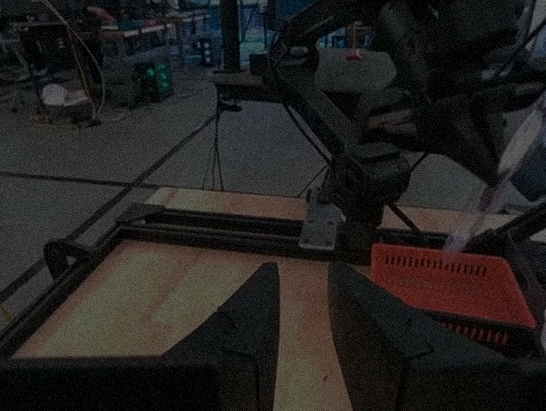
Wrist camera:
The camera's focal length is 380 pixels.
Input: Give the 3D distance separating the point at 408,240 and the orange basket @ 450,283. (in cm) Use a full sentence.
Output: A string stretched from the point at 408,240 to the orange basket @ 450,283 would measure 9.8 centimetres.
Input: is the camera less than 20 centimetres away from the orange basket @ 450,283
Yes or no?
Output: No
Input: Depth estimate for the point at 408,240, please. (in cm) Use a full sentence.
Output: The distance between the lens and the point at 408,240 is 55.0 centimetres.
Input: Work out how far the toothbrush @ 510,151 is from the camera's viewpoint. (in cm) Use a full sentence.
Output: From the viewpoint of this photo, the toothbrush @ 510,151 is 29.4 centimetres away.
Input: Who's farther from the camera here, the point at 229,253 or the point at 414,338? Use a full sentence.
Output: When the point at 229,253 and the point at 414,338 are compared by camera distance, the farther is the point at 229,253.
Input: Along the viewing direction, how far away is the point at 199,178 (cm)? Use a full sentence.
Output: From the viewpoint of this photo, the point at 199,178 is 280.1 centimetres away.
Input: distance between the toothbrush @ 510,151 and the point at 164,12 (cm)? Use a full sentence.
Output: The actual distance between the toothbrush @ 510,151 and the point at 164,12 is close to 548.1 centimetres.
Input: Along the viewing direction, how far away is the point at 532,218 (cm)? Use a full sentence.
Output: The point at 532,218 lies at roughly 45.2 centimetres from the camera.
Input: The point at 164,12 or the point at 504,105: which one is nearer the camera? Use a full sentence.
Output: Depth-wise, of the point at 164,12 and the point at 504,105, the nearer is the point at 504,105.
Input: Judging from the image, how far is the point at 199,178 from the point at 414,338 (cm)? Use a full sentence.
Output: The distance from the point at 199,178 to the point at 414,338 is 280.2 centimetres.
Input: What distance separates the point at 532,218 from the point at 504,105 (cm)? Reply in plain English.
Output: Straight-line distance, the point at 532,218 to the point at 504,105: 19.5 centimetres.
